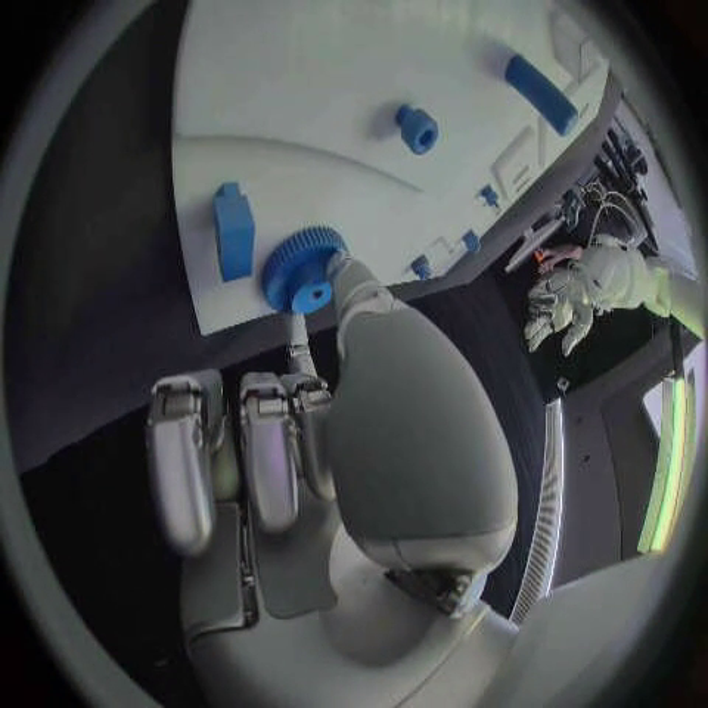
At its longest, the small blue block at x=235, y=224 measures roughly 31 millimetres.
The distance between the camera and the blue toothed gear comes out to 113 millimetres.
